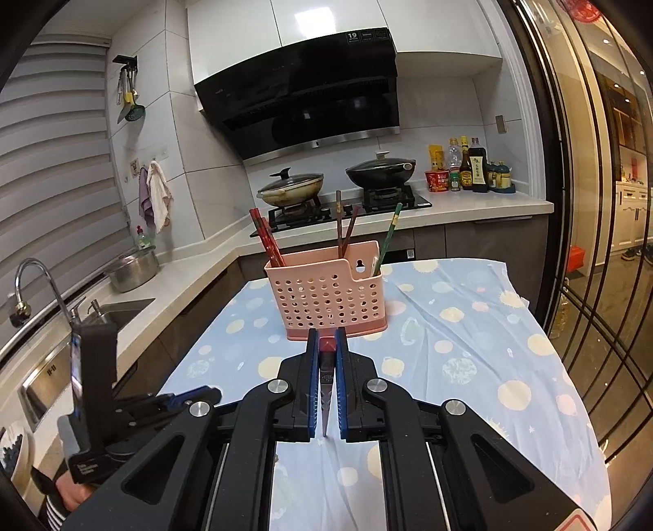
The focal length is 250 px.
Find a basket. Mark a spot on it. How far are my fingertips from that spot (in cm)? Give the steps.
Where the fingertips would meet: pixel (330, 344), depth ≈ 12.9 cm
Basket: pixel (325, 292), depth ≈ 40.2 cm
Forward = object depth - fingertip depth = 40.2 - 12.9 = 27.3 cm
Right of the fingertips ≈ -0.5 cm
Down from the fingertips ≈ -0.9 cm
Distance = √(forward² + right² + down²) = √(27.3² + (-0.5)² + (-0.9)²) = 27.3 cm
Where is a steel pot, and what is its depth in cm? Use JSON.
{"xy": [377, 174], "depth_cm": 96.8}
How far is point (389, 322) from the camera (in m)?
0.445
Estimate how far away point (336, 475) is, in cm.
21.3
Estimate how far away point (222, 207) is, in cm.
112.3
